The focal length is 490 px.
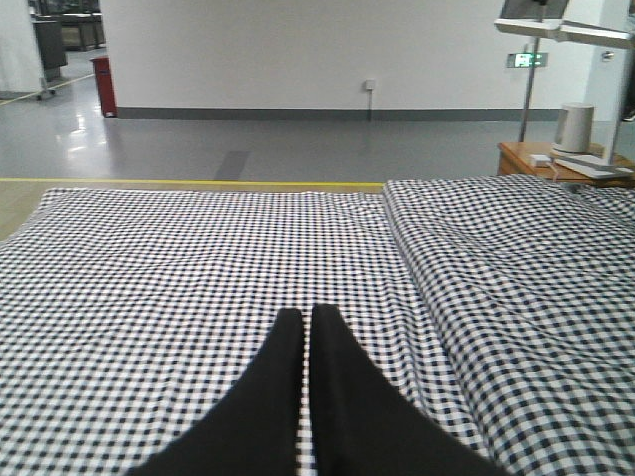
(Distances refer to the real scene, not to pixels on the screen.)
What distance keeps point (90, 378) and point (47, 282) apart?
37.5cm

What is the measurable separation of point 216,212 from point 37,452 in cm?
79.3

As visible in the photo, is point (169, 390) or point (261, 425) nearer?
point (261, 425)

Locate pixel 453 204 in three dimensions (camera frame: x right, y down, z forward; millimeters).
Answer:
(347, -86, 1277)

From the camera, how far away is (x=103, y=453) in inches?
25.54

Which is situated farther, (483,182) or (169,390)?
(483,182)

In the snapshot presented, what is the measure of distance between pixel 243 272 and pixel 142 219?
45.6cm

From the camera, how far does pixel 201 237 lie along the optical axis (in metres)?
1.22

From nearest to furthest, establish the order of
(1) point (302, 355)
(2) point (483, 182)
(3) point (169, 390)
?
(1) point (302, 355)
(3) point (169, 390)
(2) point (483, 182)

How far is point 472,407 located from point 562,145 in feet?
4.53

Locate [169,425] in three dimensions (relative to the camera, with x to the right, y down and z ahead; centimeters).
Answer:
(-20.1, 25.5, 68.7)

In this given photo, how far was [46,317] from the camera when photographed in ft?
3.05

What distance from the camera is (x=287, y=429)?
2.78 inches

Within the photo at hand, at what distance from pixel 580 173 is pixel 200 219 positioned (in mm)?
1185

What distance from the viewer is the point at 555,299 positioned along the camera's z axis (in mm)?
852

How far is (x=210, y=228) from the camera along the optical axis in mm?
1269

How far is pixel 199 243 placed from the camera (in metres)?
1.19

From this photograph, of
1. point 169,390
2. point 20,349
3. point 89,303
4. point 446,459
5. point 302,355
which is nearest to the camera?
point 446,459

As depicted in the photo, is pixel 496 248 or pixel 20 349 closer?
pixel 20 349

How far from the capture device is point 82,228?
1.29 m

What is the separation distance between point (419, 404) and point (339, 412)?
0.71 meters

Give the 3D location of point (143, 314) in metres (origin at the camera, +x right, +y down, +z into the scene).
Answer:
(-0.323, 0.142, 0.923)

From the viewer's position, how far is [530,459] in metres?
0.60
